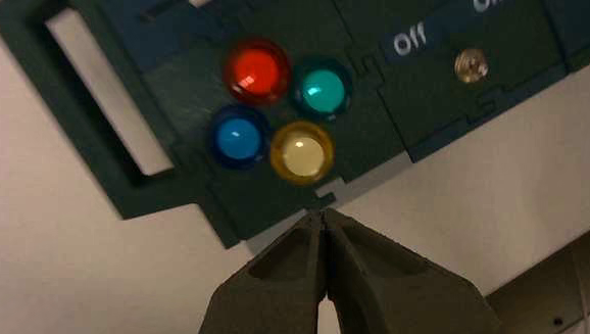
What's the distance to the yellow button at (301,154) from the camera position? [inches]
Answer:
8.7 in
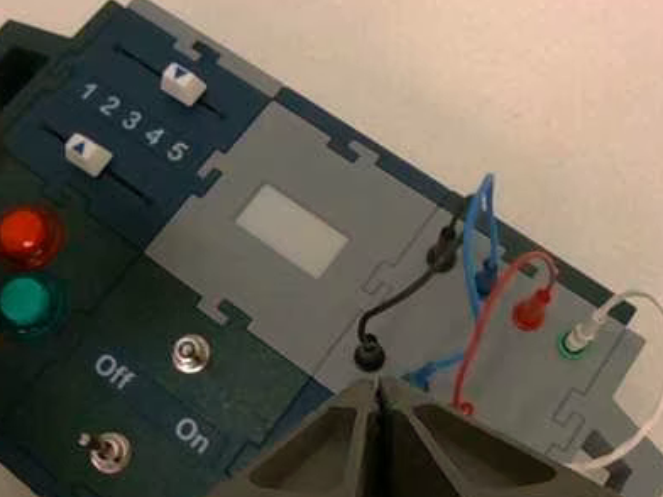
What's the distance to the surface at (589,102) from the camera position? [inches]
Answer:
17.7 in
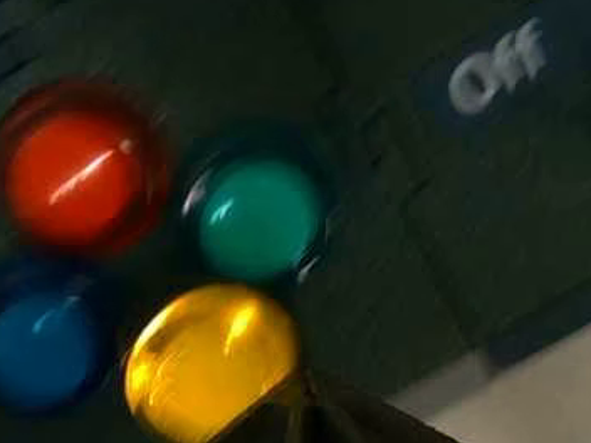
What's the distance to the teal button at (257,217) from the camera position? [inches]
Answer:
5.4 in
